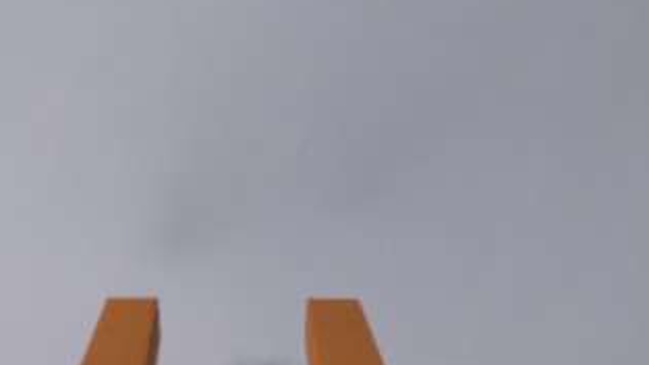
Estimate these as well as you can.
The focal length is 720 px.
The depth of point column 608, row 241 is 0.171 metres.
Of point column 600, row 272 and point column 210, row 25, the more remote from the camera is point column 600, row 272.
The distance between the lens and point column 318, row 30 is 0.153 metres.
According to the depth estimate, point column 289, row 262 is 0.151 metres from the camera.
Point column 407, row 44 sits 0.158 metres from the camera.
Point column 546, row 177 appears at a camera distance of 0.167 metres.
